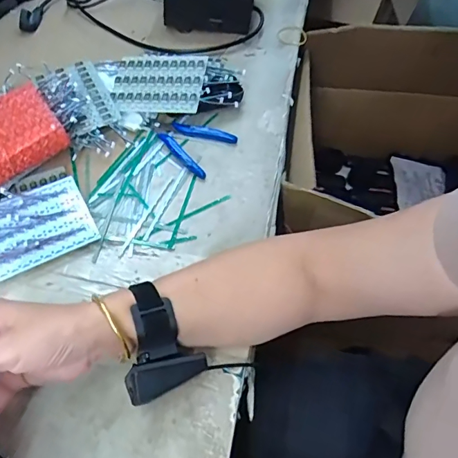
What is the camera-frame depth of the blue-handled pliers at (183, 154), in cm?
55.5
